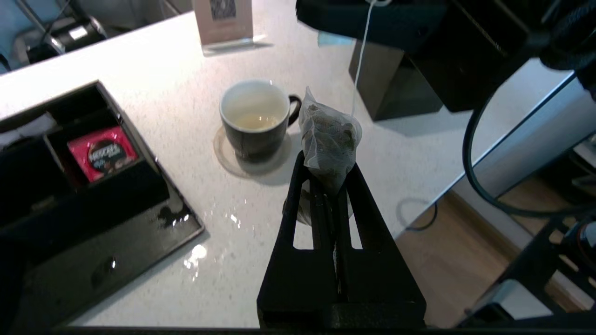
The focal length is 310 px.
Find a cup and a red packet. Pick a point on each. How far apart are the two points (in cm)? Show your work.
Cup: at (257, 117), depth: about 42.3 cm
Red packet: at (102, 150), depth: about 38.3 cm
Offset across the image: about 19.8 cm
Depth offset = 42.3 - 38.3 = 4.0 cm
Distance = sqrt(offset across the image^2 + depth offset^2) = sqrt(19.8^2 + 4.0^2) = 20.2 cm
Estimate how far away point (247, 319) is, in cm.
35.5
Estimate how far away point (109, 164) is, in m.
0.39
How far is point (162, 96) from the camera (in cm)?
51.4
